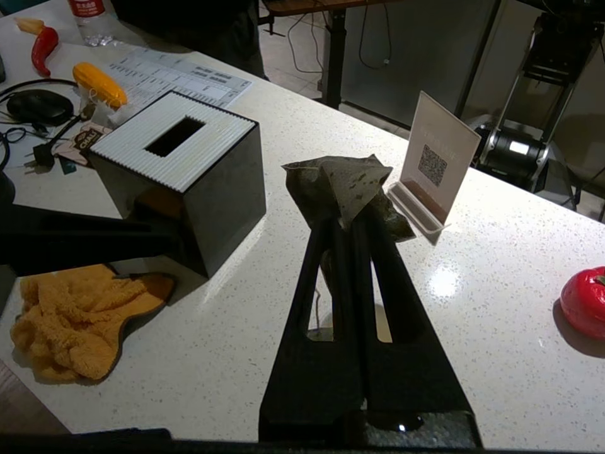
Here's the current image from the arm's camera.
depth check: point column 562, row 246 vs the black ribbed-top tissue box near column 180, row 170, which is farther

Point column 562, row 246 is the farther one.

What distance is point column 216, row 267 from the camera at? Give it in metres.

The depth is 0.507 m.

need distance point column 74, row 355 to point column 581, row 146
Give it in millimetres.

It's about 1898 mm.

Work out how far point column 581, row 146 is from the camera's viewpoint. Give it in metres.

It's 1.629 m away.

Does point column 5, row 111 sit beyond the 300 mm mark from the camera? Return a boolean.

True

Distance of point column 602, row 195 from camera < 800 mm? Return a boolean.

False

